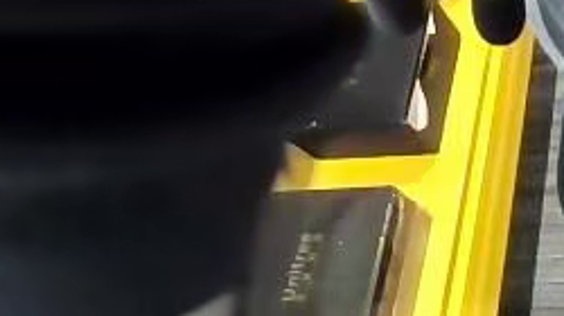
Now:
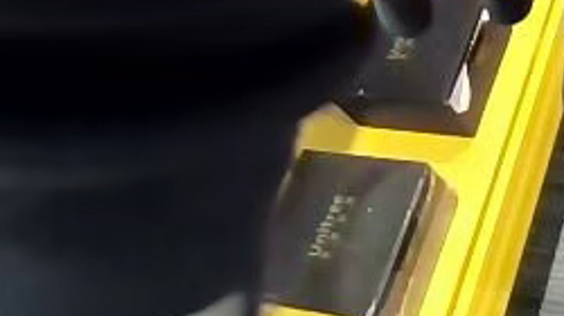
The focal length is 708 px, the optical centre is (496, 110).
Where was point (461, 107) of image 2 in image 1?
[420, 124]
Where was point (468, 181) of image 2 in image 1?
[438, 198]
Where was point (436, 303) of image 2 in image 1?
out of view
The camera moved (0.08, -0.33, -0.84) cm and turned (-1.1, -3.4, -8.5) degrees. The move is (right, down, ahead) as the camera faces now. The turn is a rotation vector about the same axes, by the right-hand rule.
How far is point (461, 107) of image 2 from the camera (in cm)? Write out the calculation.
Match in image 1: (420, 124)
Lens distortion: small
With the camera's turn undone = (420, 124) rotated by (1.1, 3.4, 8.5) degrees = (462, 102)
Shift in y = 102 - 107 = -5 px, too small to triangulate
Depth ≈ 44.6 cm
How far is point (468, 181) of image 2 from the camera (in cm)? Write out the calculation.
Match in image 1: (438, 198)
Lens distortion: small
With the camera's turn undone = (438, 198) rotated by (1.1, 3.4, 8.5) degrees = (469, 178)
Shift in y = 178 - 181 = -3 px, too small to triangulate
Depth ≈ 43.9 cm
